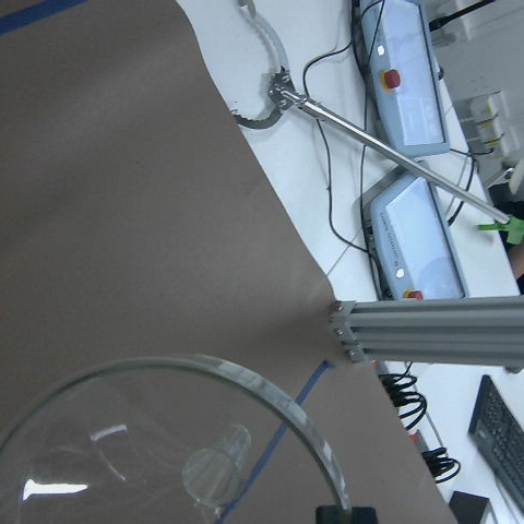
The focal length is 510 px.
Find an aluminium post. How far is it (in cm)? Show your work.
Position in the image: (505, 328)
Edge pixels: (497, 298), (497, 365)
Size in the image = 365 - 298 = 67 px
True size ≈ 6.2 cm
Depth = focal length * true size / size in the image = 510 * 6.2 / 67 = 47.2 cm
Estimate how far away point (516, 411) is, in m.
1.200
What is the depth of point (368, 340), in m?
0.529
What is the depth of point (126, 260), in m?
0.379
